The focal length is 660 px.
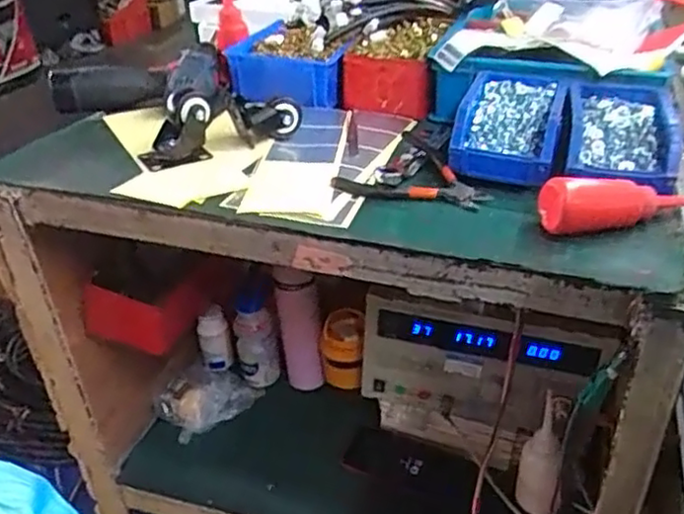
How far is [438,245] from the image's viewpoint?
553 millimetres

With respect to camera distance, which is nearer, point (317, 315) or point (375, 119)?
point (375, 119)

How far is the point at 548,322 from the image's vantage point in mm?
809

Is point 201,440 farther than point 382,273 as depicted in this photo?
Yes

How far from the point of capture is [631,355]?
0.54m

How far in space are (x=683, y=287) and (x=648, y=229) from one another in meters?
0.09

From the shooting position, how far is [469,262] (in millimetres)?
546

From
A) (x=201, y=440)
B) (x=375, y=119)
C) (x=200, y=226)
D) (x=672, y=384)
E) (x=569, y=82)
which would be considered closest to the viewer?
(x=672, y=384)

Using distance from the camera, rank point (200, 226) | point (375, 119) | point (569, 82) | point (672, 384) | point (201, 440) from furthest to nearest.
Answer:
point (201, 440) > point (375, 119) > point (569, 82) > point (200, 226) > point (672, 384)

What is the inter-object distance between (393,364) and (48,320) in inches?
17.26

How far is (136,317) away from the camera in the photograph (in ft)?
2.69

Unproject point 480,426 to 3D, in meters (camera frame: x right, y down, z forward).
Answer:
(0.193, 0.236, 0.913)

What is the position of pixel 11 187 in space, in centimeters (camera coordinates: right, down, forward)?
(-32.8, -6.9, 67.5)

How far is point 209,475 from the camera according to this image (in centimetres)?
92.9

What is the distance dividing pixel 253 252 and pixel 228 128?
0.752 ft

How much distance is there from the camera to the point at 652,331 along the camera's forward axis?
0.51 metres

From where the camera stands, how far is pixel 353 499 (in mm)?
869

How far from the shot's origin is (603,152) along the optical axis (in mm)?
640

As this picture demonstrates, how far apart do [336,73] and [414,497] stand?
56.2cm

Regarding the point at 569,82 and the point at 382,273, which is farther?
the point at 569,82

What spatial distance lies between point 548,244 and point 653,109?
221mm

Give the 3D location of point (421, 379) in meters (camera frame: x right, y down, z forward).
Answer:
(0.112, 0.170, 0.916)

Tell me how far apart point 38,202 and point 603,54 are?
0.69 meters
